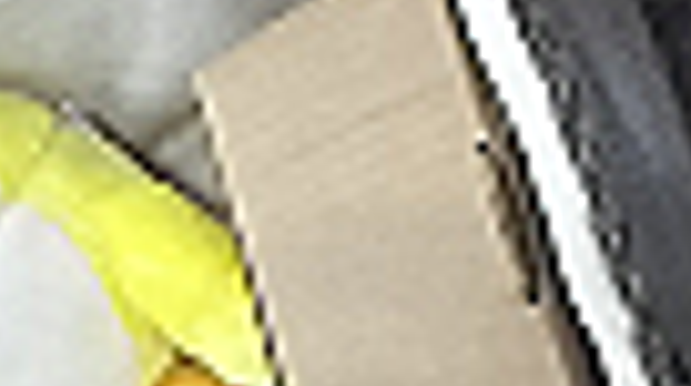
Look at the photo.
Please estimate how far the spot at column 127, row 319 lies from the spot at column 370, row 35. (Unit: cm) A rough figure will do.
14 cm.

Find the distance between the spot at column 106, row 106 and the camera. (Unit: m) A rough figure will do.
0.39 m.

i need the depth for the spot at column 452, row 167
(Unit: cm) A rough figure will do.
24 cm.

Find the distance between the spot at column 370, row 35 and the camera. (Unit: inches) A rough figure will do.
10 in.

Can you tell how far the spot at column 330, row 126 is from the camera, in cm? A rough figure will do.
26 cm.

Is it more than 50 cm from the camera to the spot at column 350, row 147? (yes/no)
No.

